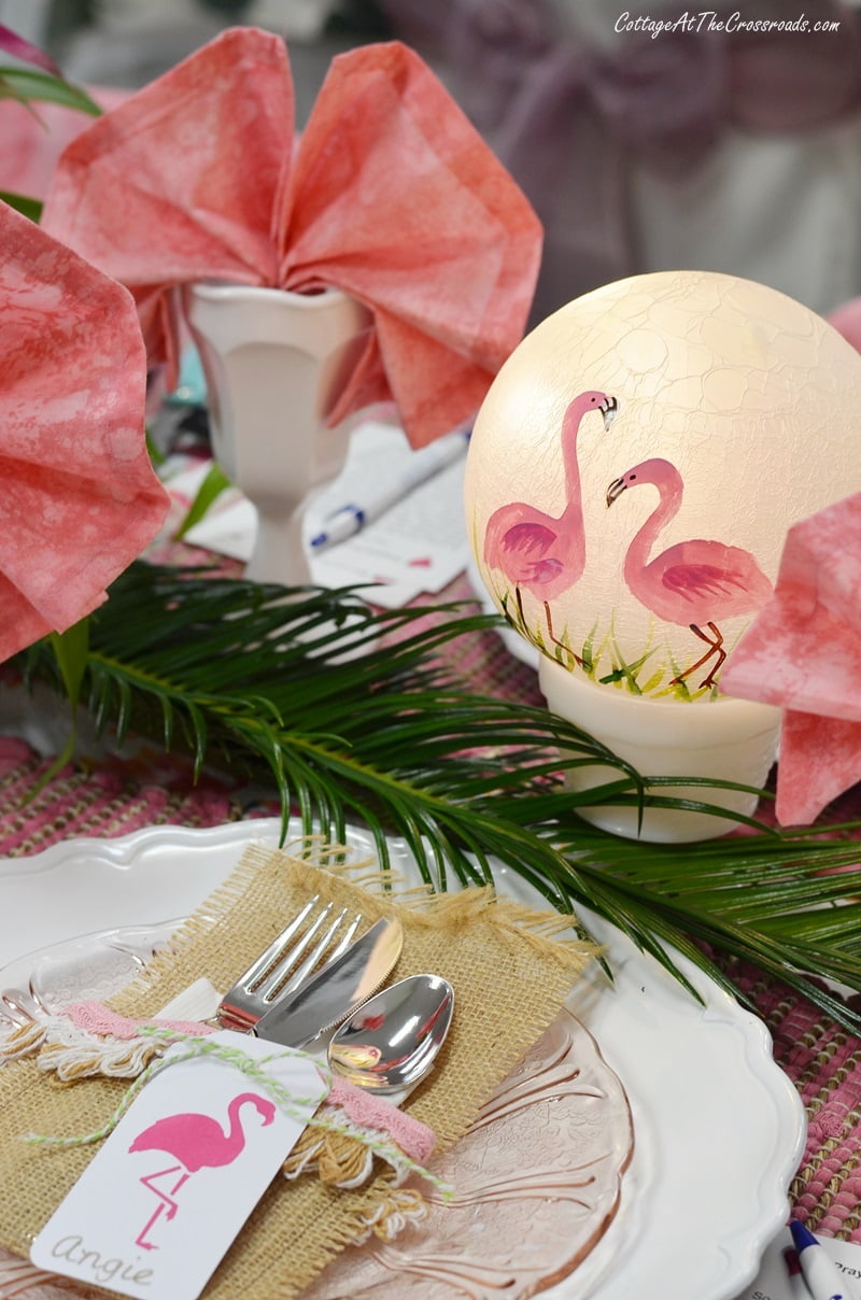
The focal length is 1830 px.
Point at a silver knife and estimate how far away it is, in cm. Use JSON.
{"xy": [335, 988], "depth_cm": 69.3}
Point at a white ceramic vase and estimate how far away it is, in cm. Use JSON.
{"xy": [276, 404], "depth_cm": 87.0}
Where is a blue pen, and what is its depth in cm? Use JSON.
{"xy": [391, 491], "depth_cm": 113.0}
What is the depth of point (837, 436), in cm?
70.4
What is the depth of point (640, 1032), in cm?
70.4
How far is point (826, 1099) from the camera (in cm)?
71.1
